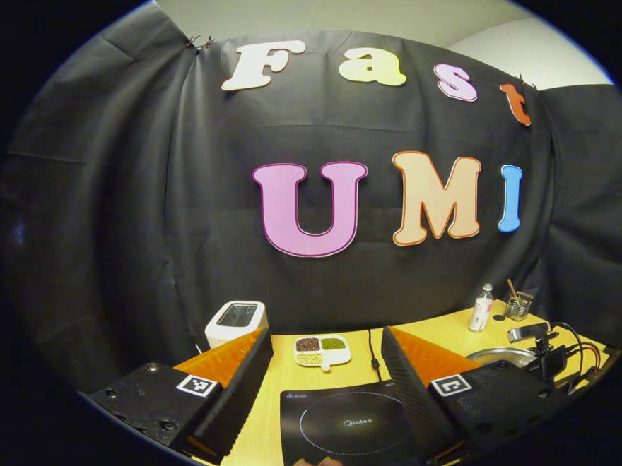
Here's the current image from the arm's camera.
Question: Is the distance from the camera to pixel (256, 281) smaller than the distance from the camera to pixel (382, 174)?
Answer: No

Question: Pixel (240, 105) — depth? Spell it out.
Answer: Fifty-nine centimetres

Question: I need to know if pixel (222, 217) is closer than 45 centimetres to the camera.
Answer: No

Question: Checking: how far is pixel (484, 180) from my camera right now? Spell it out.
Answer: Fifty-six centimetres

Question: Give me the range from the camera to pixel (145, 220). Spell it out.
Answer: Fifty-nine centimetres

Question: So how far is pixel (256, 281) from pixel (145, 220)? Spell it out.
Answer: Forty-four centimetres

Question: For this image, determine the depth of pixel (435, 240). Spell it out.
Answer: Sixty-one centimetres

